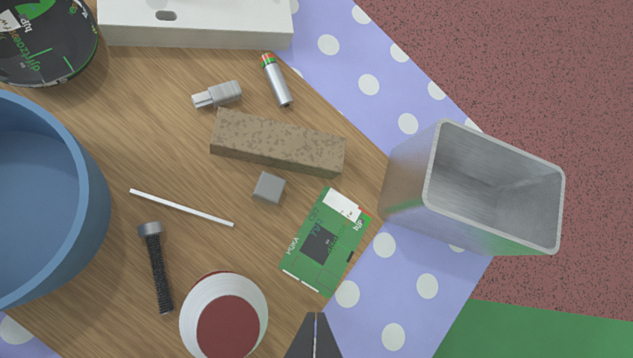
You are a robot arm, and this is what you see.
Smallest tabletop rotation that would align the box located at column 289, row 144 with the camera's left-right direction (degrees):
8 deg
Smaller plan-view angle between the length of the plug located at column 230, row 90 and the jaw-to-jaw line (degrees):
27 deg
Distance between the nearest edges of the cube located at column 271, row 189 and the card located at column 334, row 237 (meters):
0.030m
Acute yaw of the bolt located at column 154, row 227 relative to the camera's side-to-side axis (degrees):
74 deg
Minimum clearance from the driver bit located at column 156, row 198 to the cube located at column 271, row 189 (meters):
0.025m
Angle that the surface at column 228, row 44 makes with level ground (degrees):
90 deg
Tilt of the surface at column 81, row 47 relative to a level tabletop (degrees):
35 deg
